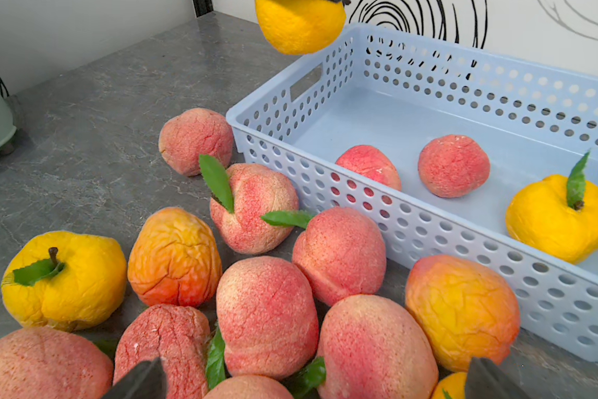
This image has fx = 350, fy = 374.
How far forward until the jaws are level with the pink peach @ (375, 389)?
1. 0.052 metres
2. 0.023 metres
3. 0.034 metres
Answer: 1
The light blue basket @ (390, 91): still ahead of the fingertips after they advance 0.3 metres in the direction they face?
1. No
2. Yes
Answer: 2
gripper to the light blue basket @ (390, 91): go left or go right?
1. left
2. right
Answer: 2
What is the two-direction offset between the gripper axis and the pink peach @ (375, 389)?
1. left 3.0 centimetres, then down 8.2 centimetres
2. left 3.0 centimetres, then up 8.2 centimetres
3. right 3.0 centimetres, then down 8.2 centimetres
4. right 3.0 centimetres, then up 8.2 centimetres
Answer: 3
